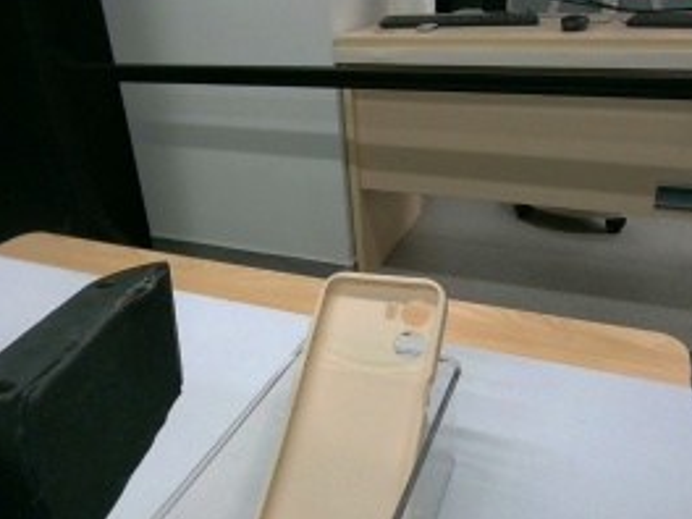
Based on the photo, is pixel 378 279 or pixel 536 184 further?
pixel 536 184

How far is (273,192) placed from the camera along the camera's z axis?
1757mm

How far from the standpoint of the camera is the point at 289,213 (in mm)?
1769

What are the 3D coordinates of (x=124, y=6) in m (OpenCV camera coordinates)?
(-0.627, -0.721, 1.644)

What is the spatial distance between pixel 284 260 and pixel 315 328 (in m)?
1.52

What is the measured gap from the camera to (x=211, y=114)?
5.621 feet

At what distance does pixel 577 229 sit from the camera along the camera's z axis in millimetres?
1996

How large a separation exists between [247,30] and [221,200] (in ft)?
1.84

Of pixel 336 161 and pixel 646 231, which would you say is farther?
pixel 646 231

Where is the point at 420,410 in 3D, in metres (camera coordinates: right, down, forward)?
(0.042, 0.083, 0.313)

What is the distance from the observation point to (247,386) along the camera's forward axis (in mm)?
434

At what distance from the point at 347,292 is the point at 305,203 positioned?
138.1 cm

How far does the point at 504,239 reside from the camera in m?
1.98

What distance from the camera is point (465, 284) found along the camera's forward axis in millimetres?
1750

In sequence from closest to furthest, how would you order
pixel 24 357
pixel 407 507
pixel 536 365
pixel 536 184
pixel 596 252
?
pixel 24 357, pixel 407 507, pixel 536 365, pixel 536 184, pixel 596 252

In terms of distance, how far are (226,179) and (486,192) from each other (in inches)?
31.95

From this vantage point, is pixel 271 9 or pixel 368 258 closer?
pixel 271 9

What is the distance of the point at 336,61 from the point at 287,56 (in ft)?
0.47

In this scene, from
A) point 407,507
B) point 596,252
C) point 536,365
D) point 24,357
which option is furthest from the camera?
point 596,252

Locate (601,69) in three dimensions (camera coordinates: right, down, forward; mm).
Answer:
(462, -343, 989)

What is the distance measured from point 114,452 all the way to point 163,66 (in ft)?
4.68

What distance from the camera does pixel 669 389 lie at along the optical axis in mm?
385

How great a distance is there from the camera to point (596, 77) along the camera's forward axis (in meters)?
0.96
